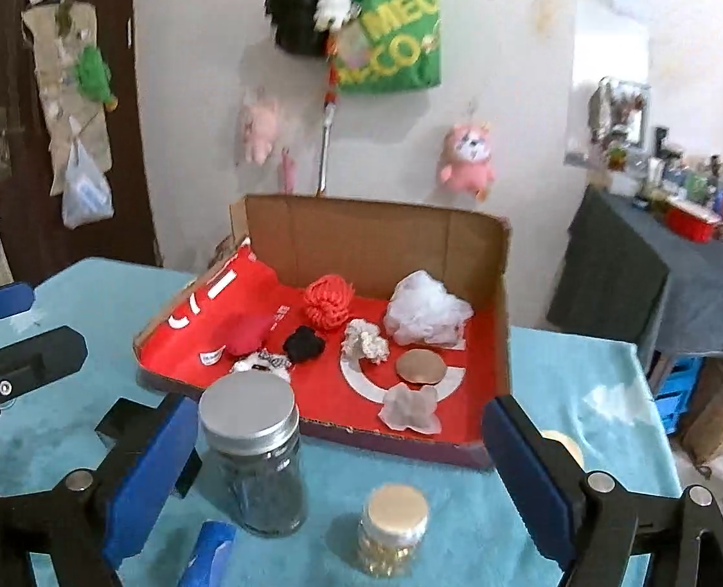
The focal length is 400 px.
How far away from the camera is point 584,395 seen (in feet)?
1.26

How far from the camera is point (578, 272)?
1.16m

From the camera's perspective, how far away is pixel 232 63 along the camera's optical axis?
50.52 inches

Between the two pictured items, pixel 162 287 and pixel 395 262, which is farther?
pixel 162 287

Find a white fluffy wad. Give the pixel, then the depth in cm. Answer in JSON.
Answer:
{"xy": [425, 308], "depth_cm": 43.6}

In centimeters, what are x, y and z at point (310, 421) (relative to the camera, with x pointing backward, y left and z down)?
(-30.9, 4.0, 10.4)

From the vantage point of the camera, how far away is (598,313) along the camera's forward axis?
0.96 m

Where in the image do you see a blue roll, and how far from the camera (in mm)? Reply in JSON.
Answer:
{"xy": [207, 565], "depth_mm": 211}

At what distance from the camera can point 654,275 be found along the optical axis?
0.65m

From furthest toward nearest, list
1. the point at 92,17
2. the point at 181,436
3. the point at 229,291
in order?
the point at 92,17 → the point at 229,291 → the point at 181,436

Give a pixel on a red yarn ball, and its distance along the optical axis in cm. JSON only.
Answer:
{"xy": [330, 298], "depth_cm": 46.5}

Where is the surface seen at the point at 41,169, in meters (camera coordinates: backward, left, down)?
(-1.043, 1.157, -0.456)

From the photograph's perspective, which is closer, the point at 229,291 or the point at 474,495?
the point at 474,495

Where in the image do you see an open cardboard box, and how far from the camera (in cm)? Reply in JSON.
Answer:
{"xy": [373, 241], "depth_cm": 51.3}

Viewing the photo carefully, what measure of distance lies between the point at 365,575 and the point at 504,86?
4.311 feet

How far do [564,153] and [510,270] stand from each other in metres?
0.48

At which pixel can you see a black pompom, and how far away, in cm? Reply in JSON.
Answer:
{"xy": [304, 345], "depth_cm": 41.6}

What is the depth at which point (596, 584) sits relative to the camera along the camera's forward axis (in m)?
0.04

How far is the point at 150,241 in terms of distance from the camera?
1.75 m

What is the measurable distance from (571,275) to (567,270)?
59 millimetres

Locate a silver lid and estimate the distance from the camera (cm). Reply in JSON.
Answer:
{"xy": [250, 407], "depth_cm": 20.9}

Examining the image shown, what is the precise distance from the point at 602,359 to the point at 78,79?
1.75 metres

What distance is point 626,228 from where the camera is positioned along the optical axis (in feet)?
2.68
